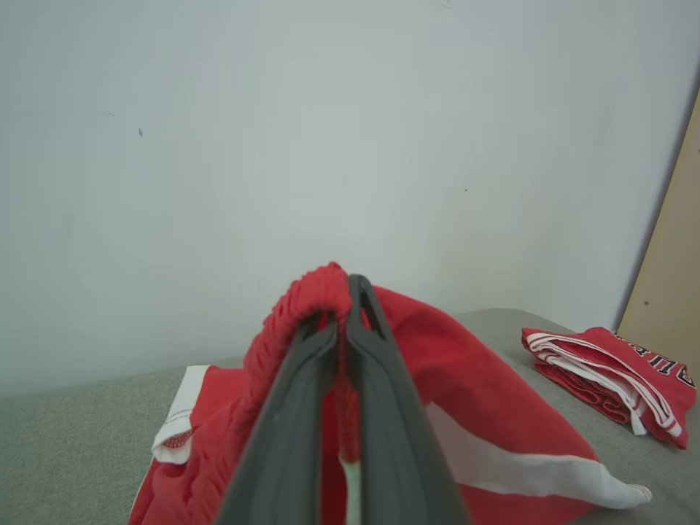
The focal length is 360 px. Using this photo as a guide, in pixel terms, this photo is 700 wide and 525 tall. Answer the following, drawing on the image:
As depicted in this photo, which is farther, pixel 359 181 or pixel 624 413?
pixel 359 181

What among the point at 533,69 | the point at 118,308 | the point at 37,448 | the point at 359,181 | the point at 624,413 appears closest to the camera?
the point at 37,448

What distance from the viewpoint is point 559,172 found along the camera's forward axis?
77.5 centimetres

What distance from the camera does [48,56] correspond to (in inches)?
14.04

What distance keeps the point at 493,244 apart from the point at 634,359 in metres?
0.366

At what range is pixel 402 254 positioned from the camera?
0.631m

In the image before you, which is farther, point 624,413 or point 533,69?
point 533,69

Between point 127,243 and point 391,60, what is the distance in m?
0.454

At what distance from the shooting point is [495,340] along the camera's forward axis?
53.0 centimetres

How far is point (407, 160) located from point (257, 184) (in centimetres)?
25.3

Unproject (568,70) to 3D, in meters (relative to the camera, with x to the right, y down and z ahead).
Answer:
(0.428, -0.378, 0.712)

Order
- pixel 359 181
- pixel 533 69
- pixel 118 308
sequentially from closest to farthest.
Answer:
pixel 118 308 → pixel 359 181 → pixel 533 69

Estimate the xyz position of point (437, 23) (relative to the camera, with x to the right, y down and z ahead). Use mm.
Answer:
(136, -372, 564)

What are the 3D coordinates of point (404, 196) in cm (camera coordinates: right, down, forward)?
(8.9, -11.0, 60.7)

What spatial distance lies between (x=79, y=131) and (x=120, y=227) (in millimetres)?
115

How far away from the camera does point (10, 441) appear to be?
0.217m

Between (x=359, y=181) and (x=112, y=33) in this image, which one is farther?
(x=359, y=181)

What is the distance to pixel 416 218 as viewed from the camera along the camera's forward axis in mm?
630

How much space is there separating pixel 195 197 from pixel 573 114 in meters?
0.755

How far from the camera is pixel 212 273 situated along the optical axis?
1.587 feet

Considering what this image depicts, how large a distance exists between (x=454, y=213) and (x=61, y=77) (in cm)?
59.8

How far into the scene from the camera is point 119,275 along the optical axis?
428mm

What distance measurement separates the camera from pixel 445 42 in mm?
578
